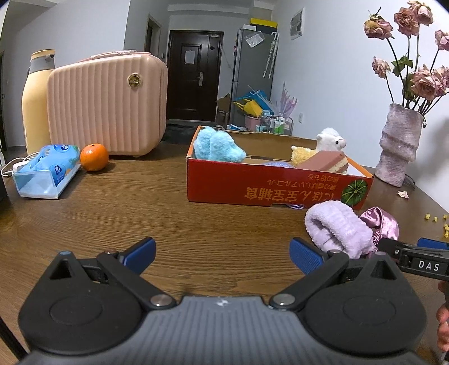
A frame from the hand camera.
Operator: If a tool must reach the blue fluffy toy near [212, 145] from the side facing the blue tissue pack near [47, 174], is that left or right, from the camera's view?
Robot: left
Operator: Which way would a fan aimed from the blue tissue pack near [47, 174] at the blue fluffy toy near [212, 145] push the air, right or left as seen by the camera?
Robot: right
